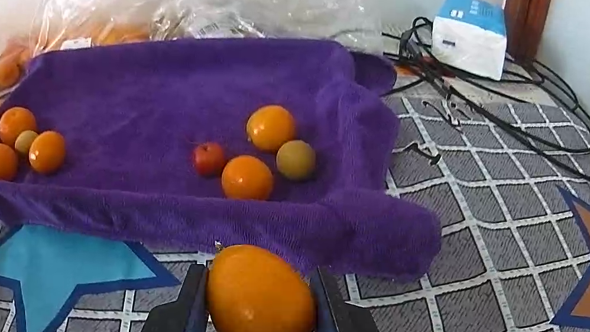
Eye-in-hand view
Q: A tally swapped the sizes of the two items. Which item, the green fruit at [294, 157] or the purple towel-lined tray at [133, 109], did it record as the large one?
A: the green fruit
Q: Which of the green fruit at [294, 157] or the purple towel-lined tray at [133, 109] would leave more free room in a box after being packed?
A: the green fruit
